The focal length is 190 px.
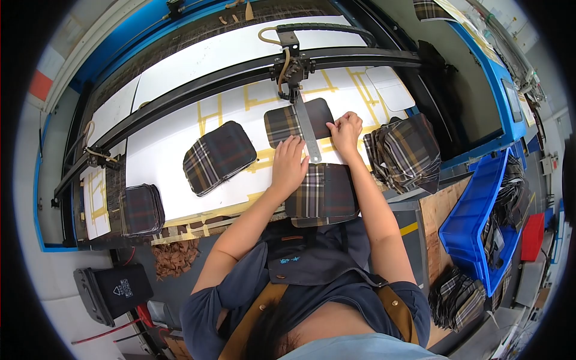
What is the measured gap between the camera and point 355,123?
48.1 cm

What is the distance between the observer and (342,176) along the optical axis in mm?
491

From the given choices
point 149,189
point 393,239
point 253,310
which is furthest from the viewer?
point 149,189

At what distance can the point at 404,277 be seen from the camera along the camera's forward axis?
262mm

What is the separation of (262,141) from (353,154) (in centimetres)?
25.1

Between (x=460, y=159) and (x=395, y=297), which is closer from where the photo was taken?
(x=395, y=297)

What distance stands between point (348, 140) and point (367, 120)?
0.444 ft

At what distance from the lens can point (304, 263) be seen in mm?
313

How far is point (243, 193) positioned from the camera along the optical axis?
48.4 centimetres

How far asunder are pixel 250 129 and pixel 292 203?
244 millimetres

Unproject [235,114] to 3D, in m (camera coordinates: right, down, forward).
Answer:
(-0.191, -0.199, 0.527)

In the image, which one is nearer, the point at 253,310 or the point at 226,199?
the point at 253,310

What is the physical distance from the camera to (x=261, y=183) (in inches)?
19.39

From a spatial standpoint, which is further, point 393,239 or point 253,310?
point 393,239

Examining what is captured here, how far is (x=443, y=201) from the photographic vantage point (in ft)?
1.691

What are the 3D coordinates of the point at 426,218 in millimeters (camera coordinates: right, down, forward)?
(439, 134, 507)

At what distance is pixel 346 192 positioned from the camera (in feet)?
1.589

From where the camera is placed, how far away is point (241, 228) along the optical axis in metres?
0.402

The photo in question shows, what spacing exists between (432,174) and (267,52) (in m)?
0.696

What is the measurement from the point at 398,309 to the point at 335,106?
53.5cm

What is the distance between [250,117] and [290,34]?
274 millimetres

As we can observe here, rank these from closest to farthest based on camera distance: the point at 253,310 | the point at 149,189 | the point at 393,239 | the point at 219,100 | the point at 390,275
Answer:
the point at 253,310 → the point at 390,275 → the point at 393,239 → the point at 149,189 → the point at 219,100

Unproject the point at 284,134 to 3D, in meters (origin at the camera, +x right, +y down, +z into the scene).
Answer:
(-0.038, -0.127, 0.516)
